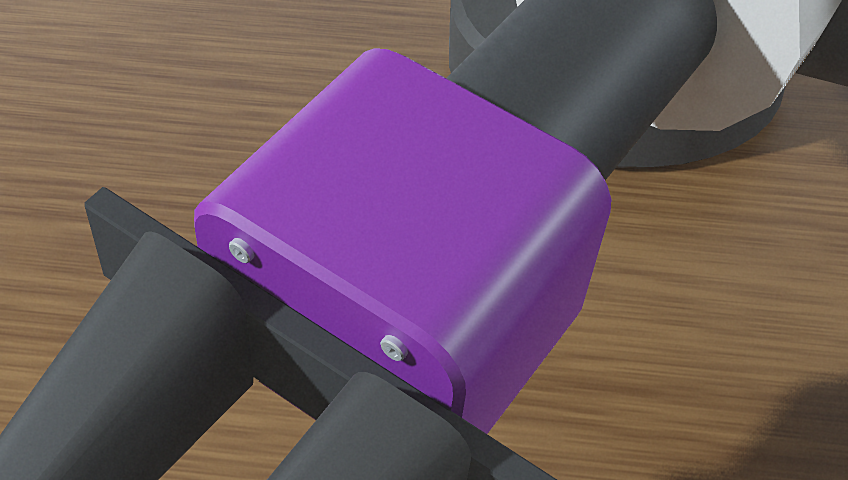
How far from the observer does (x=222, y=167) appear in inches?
17.41

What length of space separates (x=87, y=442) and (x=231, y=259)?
0.142ft

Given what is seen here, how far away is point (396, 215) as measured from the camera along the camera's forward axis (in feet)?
0.69

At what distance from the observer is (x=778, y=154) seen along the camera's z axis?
45.3cm

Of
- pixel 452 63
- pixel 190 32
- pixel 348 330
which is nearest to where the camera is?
pixel 348 330

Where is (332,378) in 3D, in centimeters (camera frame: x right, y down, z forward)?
(-1.6, 2.5, 21.3)

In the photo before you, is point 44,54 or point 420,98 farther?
point 44,54

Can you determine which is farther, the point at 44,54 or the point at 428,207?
the point at 44,54

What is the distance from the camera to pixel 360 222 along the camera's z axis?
0.21 m

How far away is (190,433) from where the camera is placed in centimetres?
22.3

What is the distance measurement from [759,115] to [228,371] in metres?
0.29

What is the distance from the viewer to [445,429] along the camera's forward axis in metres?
0.20

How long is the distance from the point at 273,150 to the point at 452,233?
0.04m

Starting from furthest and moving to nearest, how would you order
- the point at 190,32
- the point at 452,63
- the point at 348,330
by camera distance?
1. the point at 190,32
2. the point at 452,63
3. the point at 348,330

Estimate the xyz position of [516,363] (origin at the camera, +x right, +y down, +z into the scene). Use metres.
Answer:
(0.018, 0.024, 0.226)

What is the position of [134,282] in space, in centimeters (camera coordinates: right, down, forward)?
(-5.2, 0.8, 21.1)

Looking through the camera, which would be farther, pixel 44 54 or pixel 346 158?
pixel 44 54

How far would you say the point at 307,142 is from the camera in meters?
0.22

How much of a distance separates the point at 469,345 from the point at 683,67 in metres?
0.10

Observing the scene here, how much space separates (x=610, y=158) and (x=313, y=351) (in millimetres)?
82

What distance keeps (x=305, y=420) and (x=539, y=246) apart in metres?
0.16

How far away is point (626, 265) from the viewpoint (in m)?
0.41

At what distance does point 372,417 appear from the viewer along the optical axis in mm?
197
